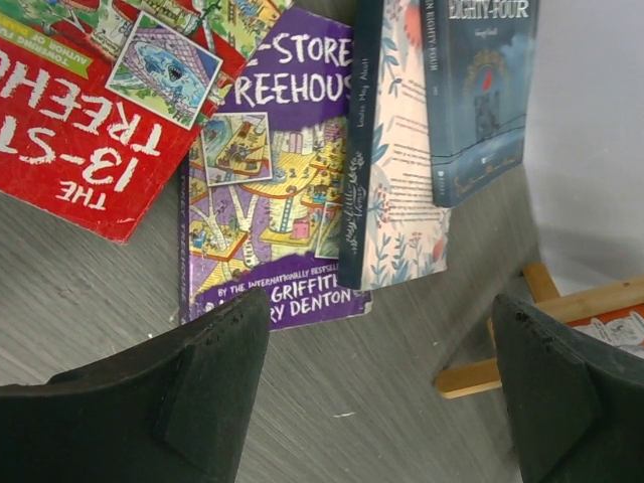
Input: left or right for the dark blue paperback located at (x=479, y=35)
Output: Right.
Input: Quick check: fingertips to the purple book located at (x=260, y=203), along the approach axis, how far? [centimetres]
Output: 10.3 centimetres.
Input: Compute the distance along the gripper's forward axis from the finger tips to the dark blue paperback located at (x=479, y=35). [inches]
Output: 10.2 inches.
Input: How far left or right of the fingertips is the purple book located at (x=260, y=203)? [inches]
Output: Left 2.9 inches.
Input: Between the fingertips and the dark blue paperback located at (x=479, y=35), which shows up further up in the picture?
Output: The dark blue paperback located at (x=479, y=35).
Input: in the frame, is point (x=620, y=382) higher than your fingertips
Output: No.
